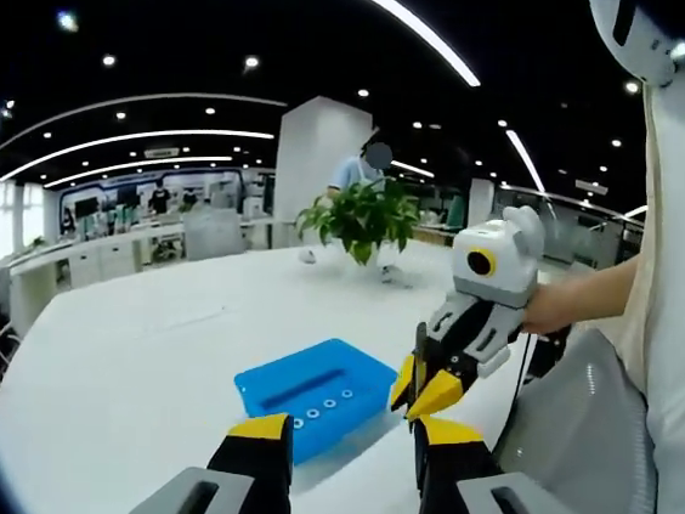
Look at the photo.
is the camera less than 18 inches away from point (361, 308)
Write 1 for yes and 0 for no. 0
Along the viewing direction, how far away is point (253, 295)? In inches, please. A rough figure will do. Approximately 26 inches
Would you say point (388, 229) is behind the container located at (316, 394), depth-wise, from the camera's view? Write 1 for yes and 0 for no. 1
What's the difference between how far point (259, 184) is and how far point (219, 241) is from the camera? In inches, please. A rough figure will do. Approximately 129 inches
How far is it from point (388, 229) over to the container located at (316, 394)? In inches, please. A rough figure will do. Approximately 21 inches
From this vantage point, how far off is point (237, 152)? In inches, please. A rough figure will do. Approximately 185 inches
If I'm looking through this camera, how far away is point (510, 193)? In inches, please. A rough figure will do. Approximately 169 inches
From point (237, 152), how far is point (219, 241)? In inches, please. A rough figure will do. Approximately 154 inches
